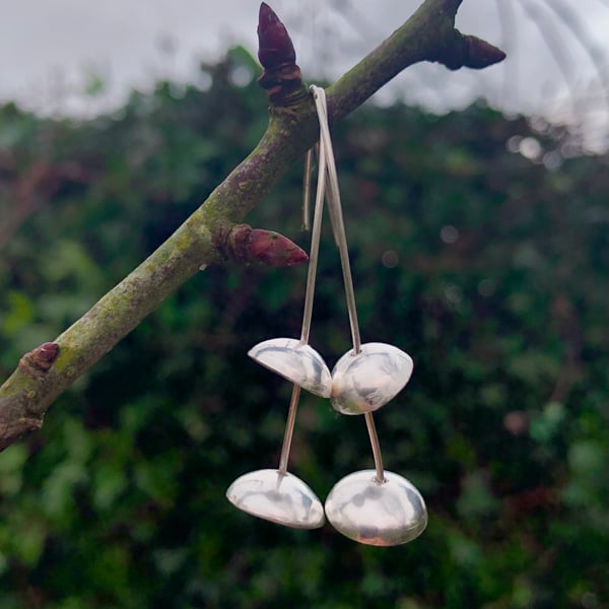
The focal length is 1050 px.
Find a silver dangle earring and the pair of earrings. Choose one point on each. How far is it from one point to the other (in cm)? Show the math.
Silver dangle earring: at (363, 395), depth: about 13.6 cm
Pair of earrings: at (348, 394), depth: about 13.7 cm
Offset in the image plane: about 0.2 cm
Depth offset = 13.7 - 13.6 = 0.1 cm
Distance = sqrt(offset in the image plane^2 + depth offset^2) = sqrt(0.2^2 + 0.1^2) = 0.2 cm
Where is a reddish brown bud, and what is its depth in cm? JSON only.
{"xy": [274, 249], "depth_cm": 12.6}
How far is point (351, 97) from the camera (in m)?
0.13
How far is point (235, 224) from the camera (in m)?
0.13
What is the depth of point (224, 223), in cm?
12.7
